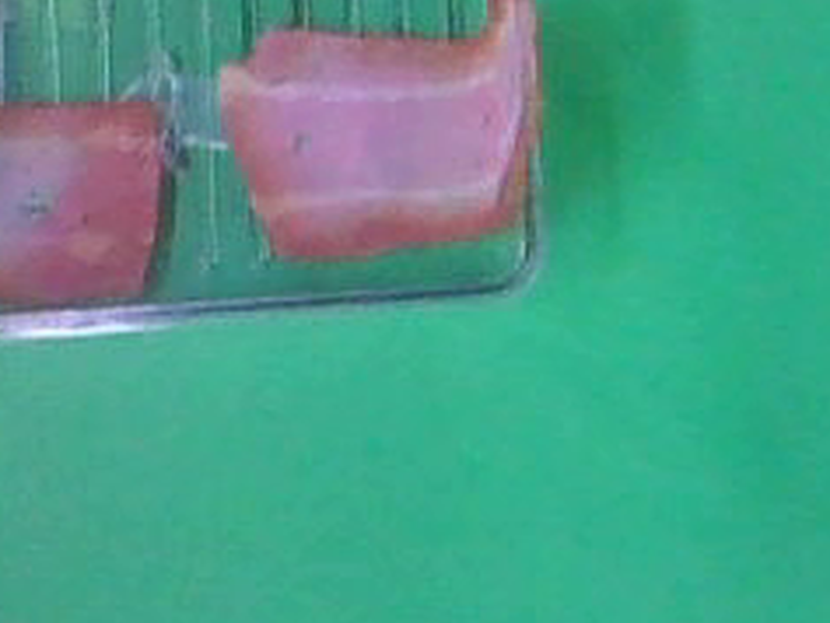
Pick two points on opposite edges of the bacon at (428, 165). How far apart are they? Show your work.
True size ≈ 4.8 cm
Edges: (373, 35), (459, 239)
Apparent size = √((459 − 373)² + (239 − 35)²) = 221 px
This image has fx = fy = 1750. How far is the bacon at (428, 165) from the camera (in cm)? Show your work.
Distance from the camera = focal length × true size ÷ apparent size = 1750 × 4.8 ÷ 221 = 38.0 cm
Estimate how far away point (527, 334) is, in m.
0.367
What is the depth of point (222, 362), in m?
0.368
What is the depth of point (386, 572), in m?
0.361
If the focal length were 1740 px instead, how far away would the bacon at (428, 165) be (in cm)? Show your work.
Distance from the camera = focal length × true size ÷ apparent size = 1740 × 4.8 ÷ 221 = 37.8 cm
